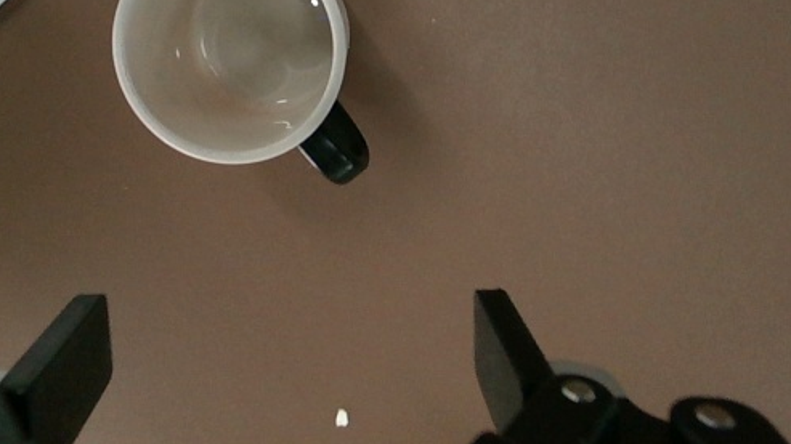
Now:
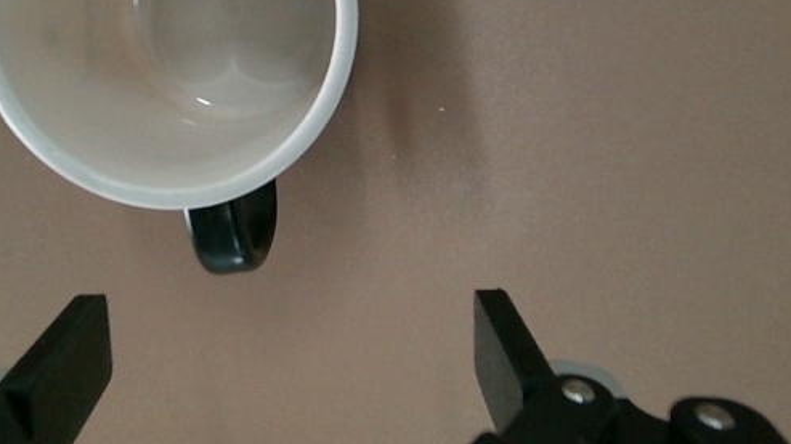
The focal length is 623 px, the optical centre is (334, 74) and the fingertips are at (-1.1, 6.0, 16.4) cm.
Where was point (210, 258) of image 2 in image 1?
[332, 173]
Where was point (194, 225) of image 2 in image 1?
[310, 154]
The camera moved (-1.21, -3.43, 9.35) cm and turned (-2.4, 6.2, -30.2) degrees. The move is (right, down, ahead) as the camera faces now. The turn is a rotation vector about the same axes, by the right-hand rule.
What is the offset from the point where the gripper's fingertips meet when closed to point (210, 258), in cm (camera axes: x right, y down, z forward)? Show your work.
In image 1: (332, 173)
Lens distortion: small
Corrected for the turn = (332, 173) rotated by (2.4, -6.2, 30.2) degrees = (224, 117)
Parallax in y = 117 - 258 = -141 px
Pixels from centre = 117 - 74 = 43 px
Depth = (focal length × move down - pixels from centre × move ahead) / parallax = (623 × (-3.43) - 43 × 9.35) / (-141) = (-2136.89 - 402.05) / (-141) = -2538.94 / (-141) = 18.0 cm
Right of the camera = (x - centre x) × depth / focal length = (210 - 334) × 18.0 / 623 = -3.6 cm
Down from the camera = (y - centre y) × depth / focal length = (258 - 74) × 18.0 / 623 = 5.3 cm
From the fingertips = (right, down, depth) - fingertips = (-3.6, 5.3, 18.0) - (-1.1, 6.0, 16.4) = (-2.5, -0.7, 1.6) cm
Is that point where the fingertips would close? no
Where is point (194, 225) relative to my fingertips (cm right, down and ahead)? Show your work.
In image 1: (310, 154)
Lens distortion: small
Corrected for the turn = (310, 154) rotated by (2.4, -6.2, 30.2) degrees = (214, 89)
Parallax in y = 89 - 225 = -136 px
Pixels from centre = 89 - 74 = 15 px
Depth = (focal length × move down - pixels from centre × move ahead) / parallax = (623 × (-3.43) - 15 × 9.35) / (-136) = (-2136.89 - 140.25) / (-136) = -2277.14 / (-136) = 16.7 cm
Right of the camera = (x - centre x) × depth / focal length = (194 - 334) × 16.7 / 623 = -3.8 cm
Down from the camera = (y - centre y) × depth / focal length = (225 - 74) × 16.7 / 623 = 4.0 cm
From the fingertips = (right, down, depth) - fingertips = (-3.8, 4.0, 16.7) - (-1.1, 6.0, 16.4) = (-2.7, -2.0, 0.3) cm
Is that point where the fingertips would close? no
